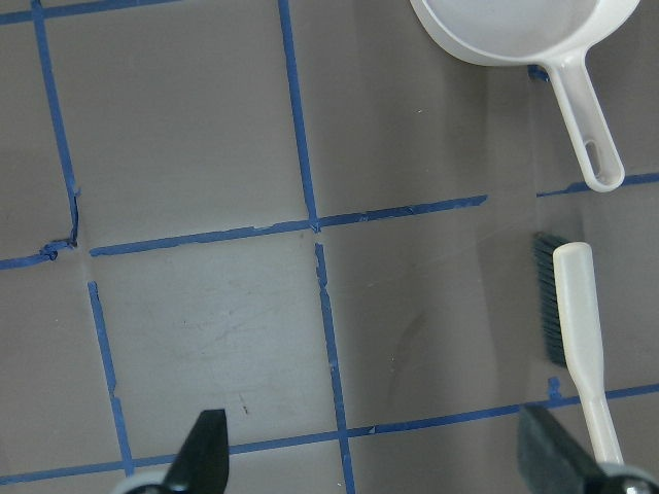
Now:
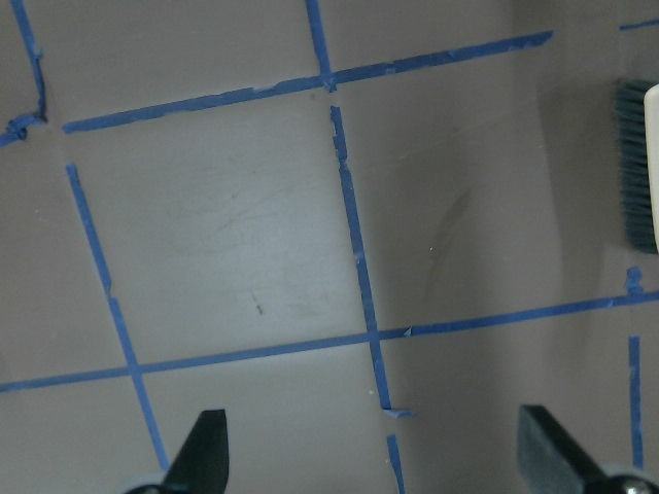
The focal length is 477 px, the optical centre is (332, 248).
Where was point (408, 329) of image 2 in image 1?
[372, 428]
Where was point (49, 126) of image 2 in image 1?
[78, 250]
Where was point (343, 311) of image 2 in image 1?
[318, 411]
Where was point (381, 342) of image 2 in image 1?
[349, 439]
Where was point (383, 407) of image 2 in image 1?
out of view
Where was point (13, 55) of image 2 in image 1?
[54, 191]
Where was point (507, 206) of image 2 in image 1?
[453, 326]
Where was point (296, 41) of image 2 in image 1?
[290, 194]
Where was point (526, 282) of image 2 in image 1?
[470, 389]
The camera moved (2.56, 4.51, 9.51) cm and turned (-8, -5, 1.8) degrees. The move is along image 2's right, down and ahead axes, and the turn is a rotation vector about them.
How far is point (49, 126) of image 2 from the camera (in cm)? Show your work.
Match in image 1: (78, 250)
Lens distortion: small
With the camera's turn undone = (78, 250) rotated by (8, 5, -1.8) degrees = (127, 191)
Shift in x = 127 - 49 = 78 px
Pixels from centre = 127 - 332 = -205 px
Depth = (focal length * move right - pixels from centre * move ahead) / shift = (477 * 2.56 - (-205) * 9.51) / 78 = (1221.12 - (-1949.55)) / 78 = 3170.67 / 78 = 40.6 cm
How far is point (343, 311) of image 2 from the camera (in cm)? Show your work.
Match in image 1: (318, 411)
Lens distortion: small
With the camera's turn undone = (318, 411) rotated by (8, 5, -1.8) degrees = (363, 339)
Shift in y = 339 - 311 = 28 px
Pixels from centre = 339 - 248 = 91 px
Depth = (focal length * move down - pixels from centre * move ahead) / shift = (477 * 4.51 - 91 * 9.51) / 28 = (2151.27 - 865.41) / 28 = 1285.86 / 28 = 45.9 cm
